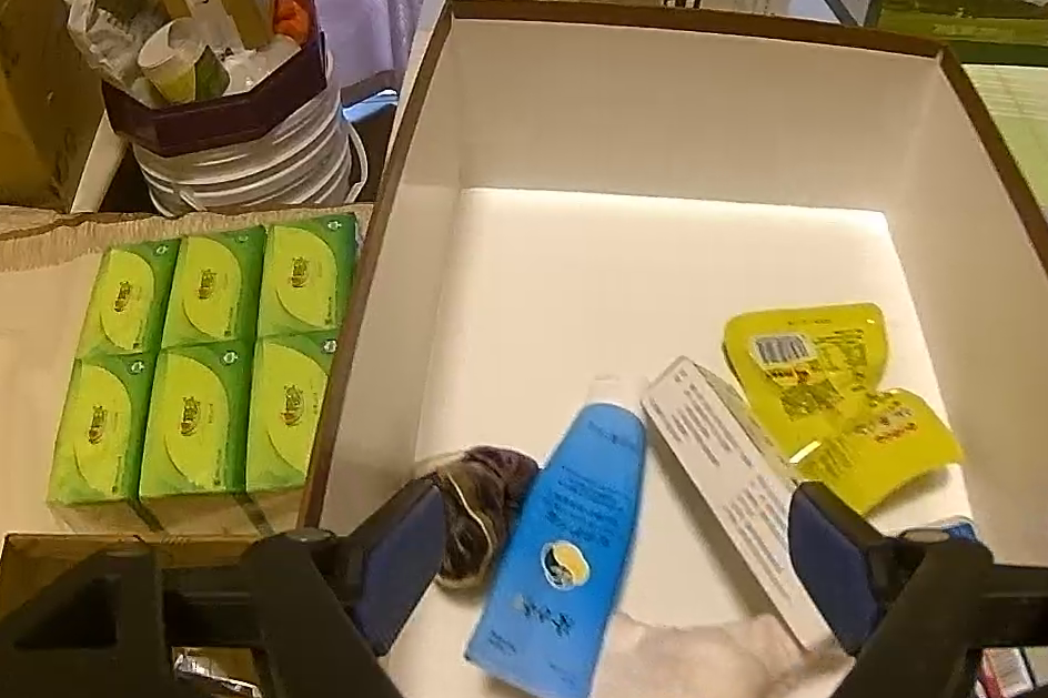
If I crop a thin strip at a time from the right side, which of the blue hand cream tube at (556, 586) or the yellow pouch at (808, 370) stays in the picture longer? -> the blue hand cream tube
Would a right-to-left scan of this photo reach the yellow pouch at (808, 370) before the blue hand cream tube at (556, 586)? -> yes
